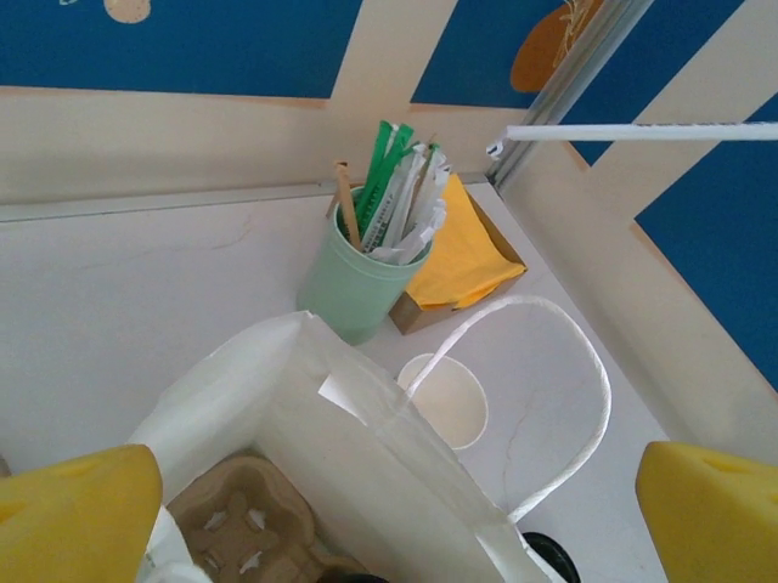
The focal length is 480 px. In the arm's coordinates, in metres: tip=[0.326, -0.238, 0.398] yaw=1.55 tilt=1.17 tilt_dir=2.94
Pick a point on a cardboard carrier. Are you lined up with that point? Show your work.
Cardboard carrier: pixel (249, 535)
Where the gripper would land, going straight down: below the picture
Error right in the picture ≈ 0.019 m
Error up in the picture ≈ 0.063 m
Picture right, in the arm's axes = (cos(yaw), sin(yaw)) = (cos(1.55), sin(1.55)) = (0.021, 1.000)
Picture up, in the arm's axes = (-sin(yaw), cos(yaw)) = (-1.000, 0.021)
Move = error right * picture right + error up * picture up = 0.019 * (0.021, 1.000) + 0.063 * (-1.000, 0.021) = (-0.063, 0.020) m
Goal = tip + move = (0.326, -0.238) + (-0.063, 0.020) = (0.263, -0.218) m
Distance to move = sqrt((-0.063)^2 + 0.020^2) = 0.066 m
Lined up (within 0.02 m)? 0.066 >= 0.02, so no
